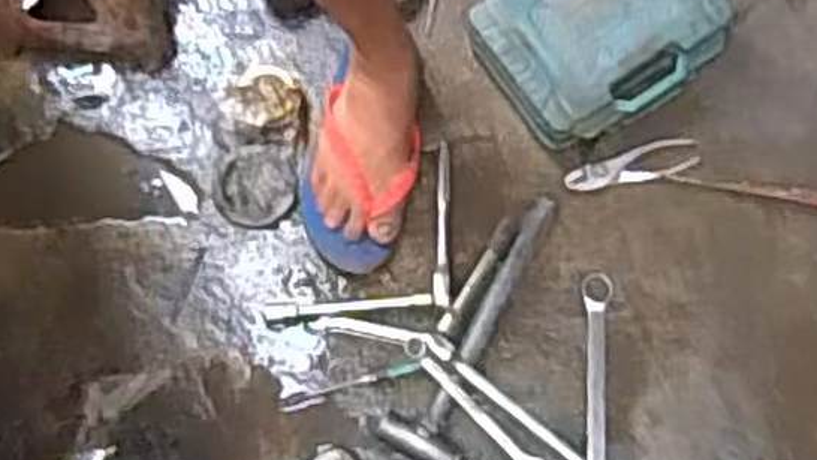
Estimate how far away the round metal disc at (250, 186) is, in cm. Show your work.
Edge pixels: (255, 142), (255, 230)
Actual size ≈ 9.3 cm
Size in pixels = 230 - 142 = 88 px
Focal length ≈ 1110 px
Distance from the camera = focal length × actual size / size in pixels = 1110 × 9.3 / 88 = 117.3 cm
